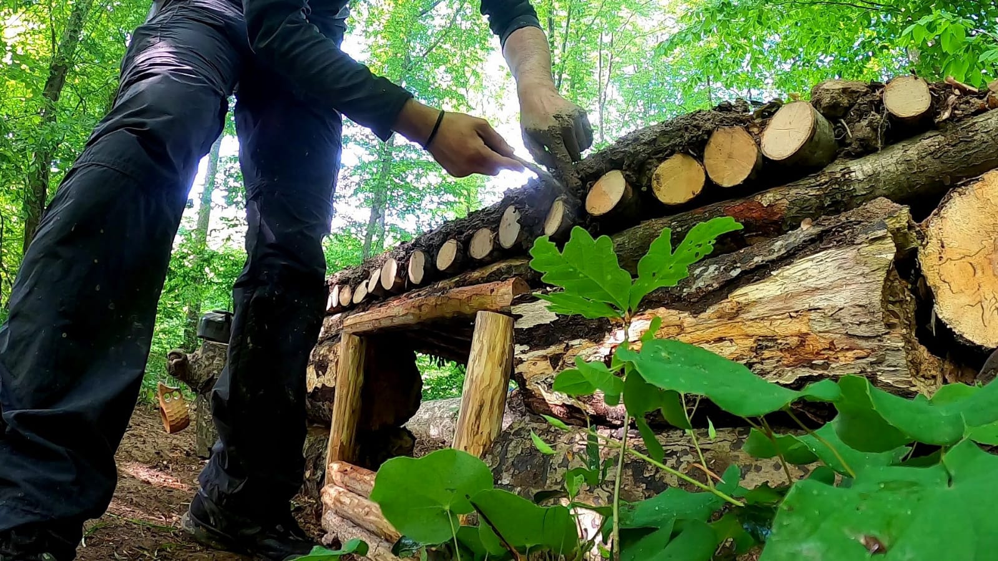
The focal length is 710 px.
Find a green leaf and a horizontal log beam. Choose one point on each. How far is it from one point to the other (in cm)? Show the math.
Green leaf: pixel (716, 379), depth ≈ 45.5 cm
Horizontal log beam: pixel (439, 306), depth ≈ 181.3 cm
Gap in the image plane ≈ 29.3 cm
Depth gap = 181.3 − 45.5 = 135.8 cm
Distance = √(gap in the image plane² + depth gap²) = √(29.3² + 135.8²) = 138.9 cm
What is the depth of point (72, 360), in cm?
97.0
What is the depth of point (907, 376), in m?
0.935
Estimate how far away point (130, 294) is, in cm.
104.8
